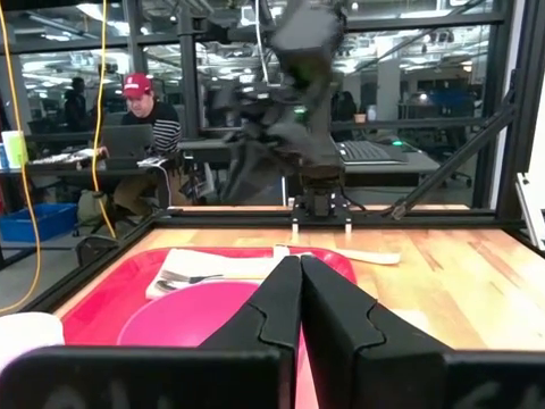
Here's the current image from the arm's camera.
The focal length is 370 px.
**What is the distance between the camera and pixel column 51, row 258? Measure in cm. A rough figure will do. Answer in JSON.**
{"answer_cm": 295}

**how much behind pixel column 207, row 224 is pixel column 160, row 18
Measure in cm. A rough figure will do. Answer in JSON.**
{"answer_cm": 271}

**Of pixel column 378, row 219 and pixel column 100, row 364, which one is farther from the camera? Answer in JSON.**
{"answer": "pixel column 378, row 219"}

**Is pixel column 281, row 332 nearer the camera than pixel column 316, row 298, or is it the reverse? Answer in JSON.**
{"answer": "pixel column 281, row 332"}

